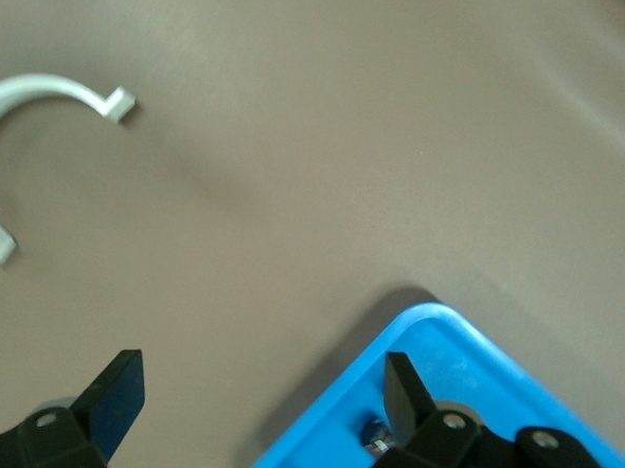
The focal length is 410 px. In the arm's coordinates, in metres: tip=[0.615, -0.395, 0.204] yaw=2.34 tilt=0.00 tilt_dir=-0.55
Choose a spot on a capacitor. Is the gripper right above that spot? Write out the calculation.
Capacitor: at (373, 437)
Spot straight below the gripper: (279, 266)
Offset right in the picture ~ 0.081 m
Offset up in the picture ~ -0.154 m
Picture right, in the arm's axes = (cos(yaw), sin(yaw)) = (cos(2.34), sin(2.34)) = (-0.696, 0.718)
Picture up, in the arm's axes = (-sin(yaw), cos(yaw)) = (-0.718, -0.696)
Move = offset right * picture right + offset up * picture up = 0.081 * (-0.696, 0.718) + (-0.154) * (-0.718, -0.696) = (0.054, 0.165) m
Goal = tip + move = (0.615, -0.395) + (0.054, 0.165) = (0.669, -0.230) m
Distance to move = sqrt(0.054**2 + 0.165**2) = 0.174 m
Lined up (within 0.02 m)? 0.174 >= 0.02, so no
